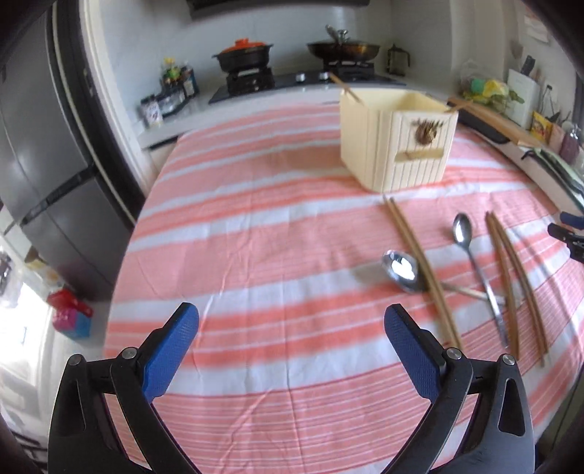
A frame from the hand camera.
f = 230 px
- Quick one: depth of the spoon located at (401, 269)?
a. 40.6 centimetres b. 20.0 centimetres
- b
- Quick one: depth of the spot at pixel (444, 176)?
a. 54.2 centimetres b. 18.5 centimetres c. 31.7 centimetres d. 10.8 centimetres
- c
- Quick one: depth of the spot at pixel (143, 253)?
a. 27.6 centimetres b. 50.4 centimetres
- a
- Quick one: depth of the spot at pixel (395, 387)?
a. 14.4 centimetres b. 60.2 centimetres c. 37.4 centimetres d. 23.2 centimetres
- a
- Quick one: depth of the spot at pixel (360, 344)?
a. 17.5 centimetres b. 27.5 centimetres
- a
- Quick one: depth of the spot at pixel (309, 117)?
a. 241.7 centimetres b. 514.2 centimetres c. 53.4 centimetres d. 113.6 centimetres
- c
